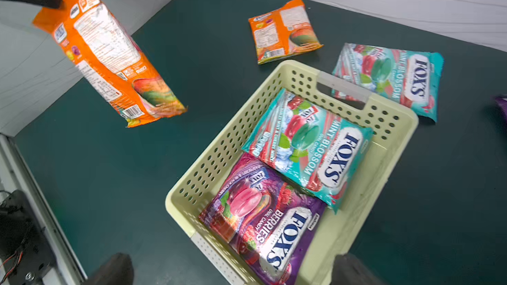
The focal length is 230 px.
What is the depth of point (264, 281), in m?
0.310
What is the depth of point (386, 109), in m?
0.329
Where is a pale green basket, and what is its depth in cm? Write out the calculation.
Position in the image: (391, 119)
Endpoints: (226, 279), (338, 78)
Apparent span = √((338 - 226)² + (279 - 78)²) = 230 px
True span ≈ 30.9 cm
Depth = focal length · true span / apparent span = 230 · 30.9 / 230 = 30.9 cm
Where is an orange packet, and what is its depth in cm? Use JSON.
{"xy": [84, 27], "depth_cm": 26.1}
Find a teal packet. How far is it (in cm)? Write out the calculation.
Position in the image: (304, 140)
Endpoints: (289, 178), (331, 112)
Apparent span = √((331 - 289)² + (178 - 112)²) = 78 px
True span ≈ 12.0 cm
Depth = focal length · true span / apparent span = 230 · 12.0 / 78 = 35.4 cm
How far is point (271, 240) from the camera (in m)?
0.324
